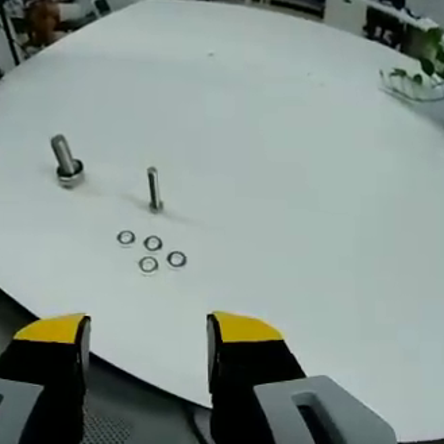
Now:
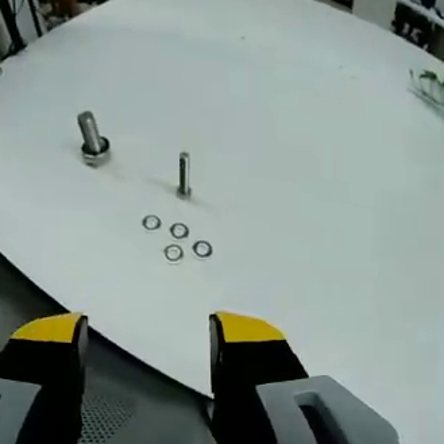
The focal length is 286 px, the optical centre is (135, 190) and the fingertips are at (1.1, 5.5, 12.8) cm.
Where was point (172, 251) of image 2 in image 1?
[147, 262]
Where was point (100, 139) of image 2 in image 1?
[74, 161]
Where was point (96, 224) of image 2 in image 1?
[73, 243]
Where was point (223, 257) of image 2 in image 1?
[198, 266]
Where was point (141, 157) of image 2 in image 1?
[114, 175]
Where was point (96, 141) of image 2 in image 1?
[70, 163]
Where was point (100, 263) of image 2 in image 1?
[78, 280]
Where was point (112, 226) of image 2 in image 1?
[88, 243]
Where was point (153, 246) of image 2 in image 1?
[128, 259]
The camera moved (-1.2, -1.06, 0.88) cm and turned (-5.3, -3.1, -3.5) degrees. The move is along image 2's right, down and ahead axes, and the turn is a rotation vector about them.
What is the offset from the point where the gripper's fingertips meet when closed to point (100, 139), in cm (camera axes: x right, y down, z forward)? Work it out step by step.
Same point in image 1: (74, 161)
Lens distortion: small
With the camera's turn undone = (74, 161) rotated by (5.3, 3.1, 3.5) degrees = (92, 131)
Parallax in x = 92 − 100 = -8 px, too small to triangulate
Depth ≈ 33.7 cm
Right of the camera = (x − centre x) × depth ÷ focal length = (100 − 135) × 33.7 ÷ 286 = -4.1 cm
Down from the camera = (y − centre y) × depth ÷ focal length = (139 − 190) × 33.7 ÷ 286 = -6.0 cm
Offset = (right, down, depth) − fingertips = (-4.1, -6.0, 33.7) − (1.1, 5.5, 12.8) = (-5.2, -11.5, 20.9) cm
Between the fingers? no
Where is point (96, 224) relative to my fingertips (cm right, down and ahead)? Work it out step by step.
Same point in image 1: (73, 243)
Lens distortion: too large to triangulate
Depth ≈ 29.9 cm
Right of the camera = (x − centre x) × depth ÷ focal length = (96 − 135) × 29.9 ÷ 286 = -4.1 cm
Down from the camera = (y − centre y) × depth ÷ focal length = (224 − 190) × 29.9 ÷ 286 = 3.6 cm
Offset = (right, down, depth) − fingertips = (-4.1, 3.6, 29.9) − (1.1, 5.5, 12.8) = (-5.2, -1.9, 17.1) cm
Between the fingers? no
